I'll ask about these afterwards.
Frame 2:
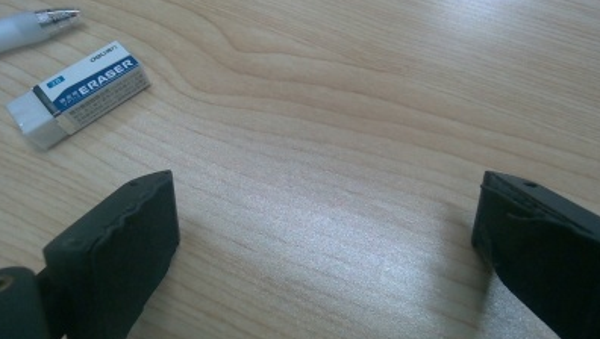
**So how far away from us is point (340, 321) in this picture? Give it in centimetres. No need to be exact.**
9

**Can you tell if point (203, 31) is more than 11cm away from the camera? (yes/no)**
yes

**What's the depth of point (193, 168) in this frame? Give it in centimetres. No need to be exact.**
11

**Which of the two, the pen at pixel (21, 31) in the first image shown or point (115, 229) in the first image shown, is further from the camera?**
pen at pixel (21, 31) in the first image shown

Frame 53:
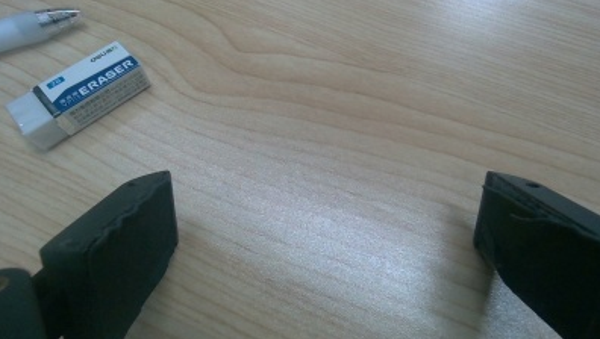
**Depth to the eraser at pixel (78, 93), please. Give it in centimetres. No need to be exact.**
11

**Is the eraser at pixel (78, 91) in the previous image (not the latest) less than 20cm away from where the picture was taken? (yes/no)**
yes

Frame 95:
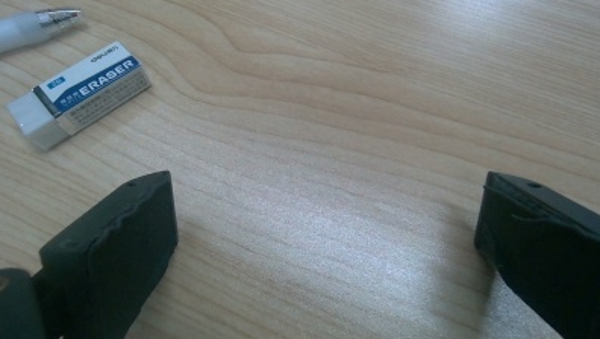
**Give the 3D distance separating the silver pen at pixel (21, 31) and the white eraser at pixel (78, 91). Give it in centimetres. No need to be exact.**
5

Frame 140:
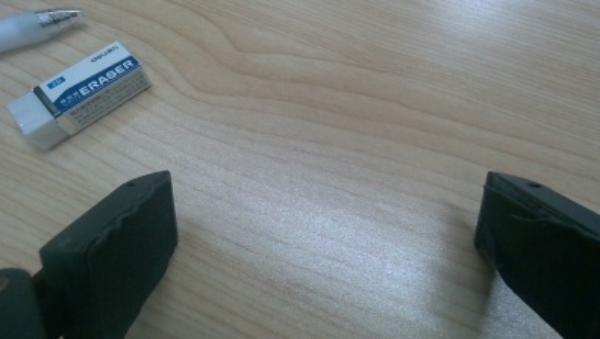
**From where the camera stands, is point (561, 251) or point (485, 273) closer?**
point (561, 251)

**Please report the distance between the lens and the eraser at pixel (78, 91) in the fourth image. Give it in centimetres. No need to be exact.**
11

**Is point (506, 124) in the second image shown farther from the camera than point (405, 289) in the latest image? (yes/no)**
yes

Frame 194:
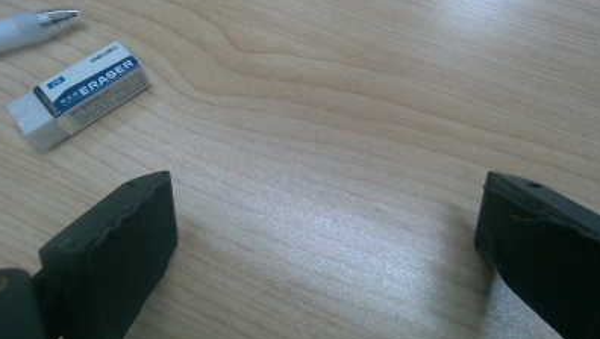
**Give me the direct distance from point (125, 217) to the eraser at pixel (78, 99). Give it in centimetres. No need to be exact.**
7

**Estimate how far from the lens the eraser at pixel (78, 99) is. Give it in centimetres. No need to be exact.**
11

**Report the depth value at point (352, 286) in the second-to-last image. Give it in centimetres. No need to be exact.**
9

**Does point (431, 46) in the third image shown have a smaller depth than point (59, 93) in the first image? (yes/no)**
no

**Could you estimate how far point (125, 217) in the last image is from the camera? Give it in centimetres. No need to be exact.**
6

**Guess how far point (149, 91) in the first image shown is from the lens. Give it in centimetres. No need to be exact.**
13

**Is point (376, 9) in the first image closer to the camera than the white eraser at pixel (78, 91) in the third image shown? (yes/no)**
no

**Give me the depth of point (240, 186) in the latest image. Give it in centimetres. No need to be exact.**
11

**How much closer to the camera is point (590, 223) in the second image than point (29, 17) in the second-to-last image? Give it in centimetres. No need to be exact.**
7

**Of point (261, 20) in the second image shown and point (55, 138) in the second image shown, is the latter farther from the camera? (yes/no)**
no

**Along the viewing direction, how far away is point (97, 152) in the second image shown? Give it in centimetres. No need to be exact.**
11

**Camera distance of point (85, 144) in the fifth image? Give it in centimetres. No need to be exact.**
11

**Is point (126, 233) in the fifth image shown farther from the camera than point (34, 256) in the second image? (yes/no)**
no

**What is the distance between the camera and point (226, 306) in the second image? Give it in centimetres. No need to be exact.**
9

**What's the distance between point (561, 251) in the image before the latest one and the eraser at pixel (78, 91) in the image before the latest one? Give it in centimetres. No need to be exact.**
14

